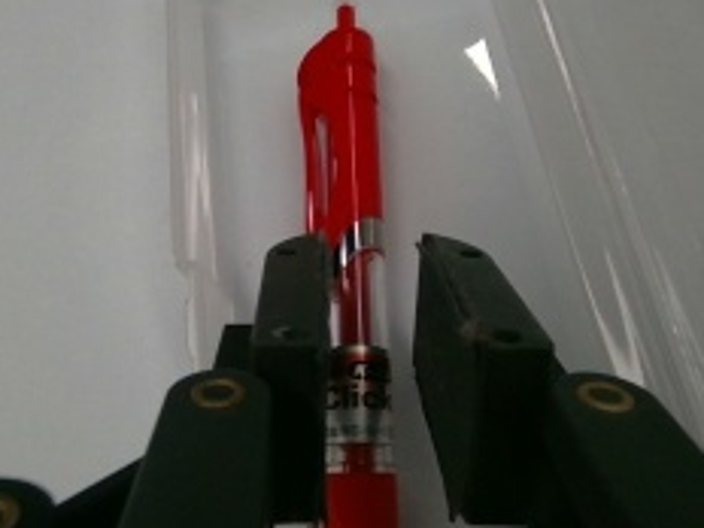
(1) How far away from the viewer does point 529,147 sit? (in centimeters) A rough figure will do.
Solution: 13
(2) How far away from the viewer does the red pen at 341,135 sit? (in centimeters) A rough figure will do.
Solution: 11
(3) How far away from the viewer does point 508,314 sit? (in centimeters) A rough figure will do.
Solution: 7
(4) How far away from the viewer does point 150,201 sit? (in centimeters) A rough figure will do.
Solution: 14
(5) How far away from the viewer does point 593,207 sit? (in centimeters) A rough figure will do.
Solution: 13
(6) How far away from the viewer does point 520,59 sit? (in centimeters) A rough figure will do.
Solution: 14
